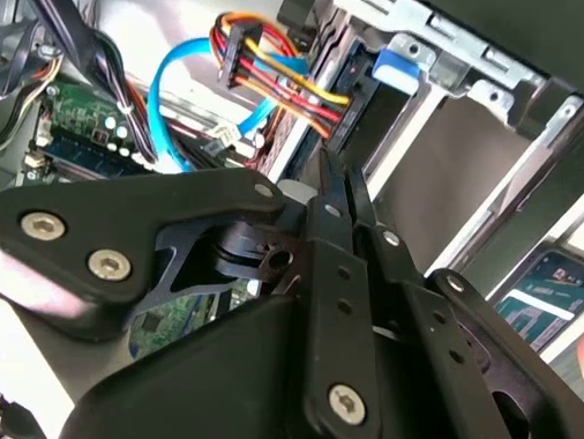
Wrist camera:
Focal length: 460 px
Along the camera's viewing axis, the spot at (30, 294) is 6.9 cm out.
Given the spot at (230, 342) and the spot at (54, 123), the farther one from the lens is the spot at (54, 123).
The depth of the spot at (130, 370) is 6.5 cm.
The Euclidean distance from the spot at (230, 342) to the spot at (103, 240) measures 2.7 cm.
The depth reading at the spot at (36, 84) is 30.0 cm.
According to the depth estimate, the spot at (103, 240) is 7.7 cm from the camera.
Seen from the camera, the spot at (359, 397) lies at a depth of 6.6 cm.
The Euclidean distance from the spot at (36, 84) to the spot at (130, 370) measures 29.8 cm.
